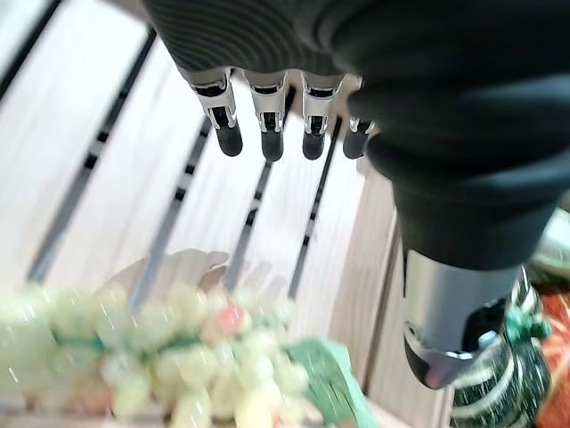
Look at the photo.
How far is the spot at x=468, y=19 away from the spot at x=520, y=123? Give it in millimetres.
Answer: The distance is about 17 millimetres.
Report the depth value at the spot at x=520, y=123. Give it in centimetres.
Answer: Roughly 4.3 centimetres from the viewpoint.
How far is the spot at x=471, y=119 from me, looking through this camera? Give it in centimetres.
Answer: 4.4 centimetres or so.
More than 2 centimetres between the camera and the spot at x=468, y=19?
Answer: Yes.
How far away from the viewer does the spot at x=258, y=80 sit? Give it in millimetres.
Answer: Roughly 122 millimetres from the viewpoint.
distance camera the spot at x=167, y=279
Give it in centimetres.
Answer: Approximately 25.0 centimetres.
